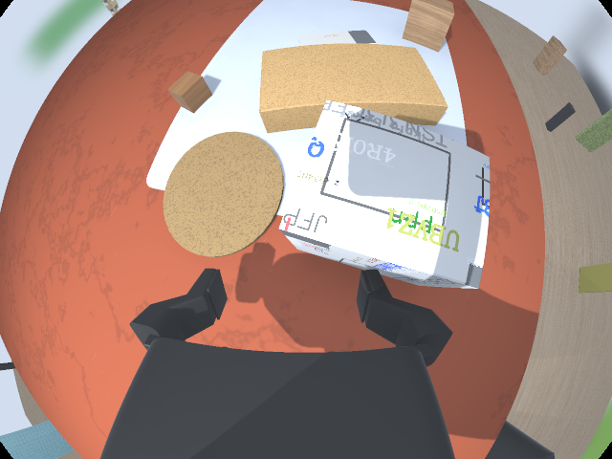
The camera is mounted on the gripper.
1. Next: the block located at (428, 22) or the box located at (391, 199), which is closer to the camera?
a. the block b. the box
b.
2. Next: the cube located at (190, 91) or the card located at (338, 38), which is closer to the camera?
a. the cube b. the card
a.
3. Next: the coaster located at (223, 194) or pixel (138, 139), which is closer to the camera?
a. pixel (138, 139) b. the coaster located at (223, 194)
b.
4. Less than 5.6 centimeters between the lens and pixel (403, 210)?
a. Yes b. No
b.
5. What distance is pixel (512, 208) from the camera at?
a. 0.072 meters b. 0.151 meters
b.
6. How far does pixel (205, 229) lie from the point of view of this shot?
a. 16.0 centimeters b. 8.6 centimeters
a.
